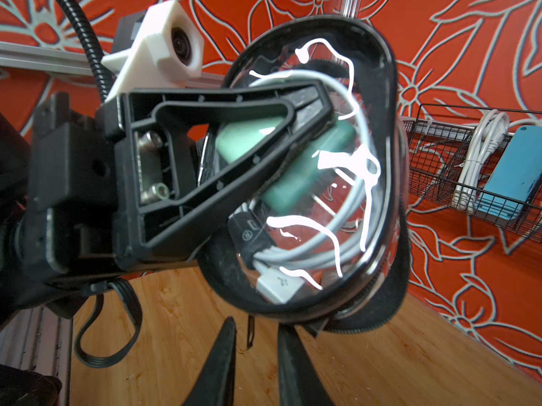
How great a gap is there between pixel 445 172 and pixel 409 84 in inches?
8.85

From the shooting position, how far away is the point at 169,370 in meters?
0.37

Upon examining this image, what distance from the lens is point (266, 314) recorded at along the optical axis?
0.264 feet

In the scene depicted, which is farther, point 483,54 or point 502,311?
point 502,311

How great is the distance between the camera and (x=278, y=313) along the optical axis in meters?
0.08

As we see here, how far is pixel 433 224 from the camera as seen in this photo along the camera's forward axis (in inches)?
23.73

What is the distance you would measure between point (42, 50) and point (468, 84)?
781mm

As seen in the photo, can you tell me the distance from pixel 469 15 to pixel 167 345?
84.6cm

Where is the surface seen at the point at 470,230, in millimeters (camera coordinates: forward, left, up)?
(547, -452, -57)

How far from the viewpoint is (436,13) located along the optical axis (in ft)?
1.71

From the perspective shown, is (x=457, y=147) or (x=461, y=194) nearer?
(x=461, y=194)

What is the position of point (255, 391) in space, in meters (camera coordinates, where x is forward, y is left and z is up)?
(0.370, 0.026, -0.283)

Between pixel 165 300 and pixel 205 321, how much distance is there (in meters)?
0.10

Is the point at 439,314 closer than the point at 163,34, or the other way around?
the point at 163,34

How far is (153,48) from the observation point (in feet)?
0.40

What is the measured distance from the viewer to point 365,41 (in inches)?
3.28

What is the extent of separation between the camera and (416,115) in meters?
0.58
